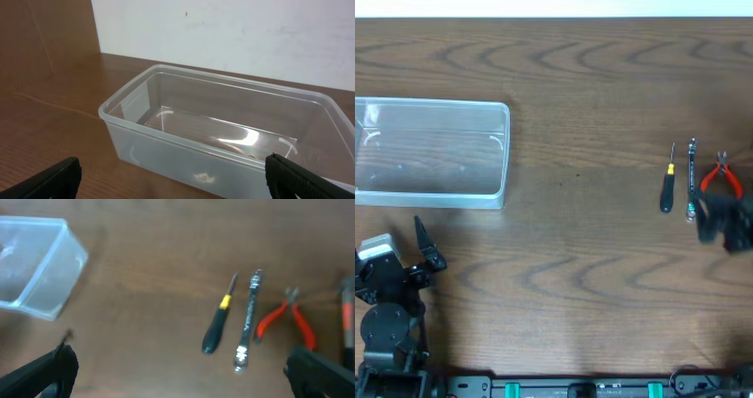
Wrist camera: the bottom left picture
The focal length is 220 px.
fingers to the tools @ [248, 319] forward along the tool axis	0.222 m.
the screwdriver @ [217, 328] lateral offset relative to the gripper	Right 0.057 m.
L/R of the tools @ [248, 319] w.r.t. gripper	Right.
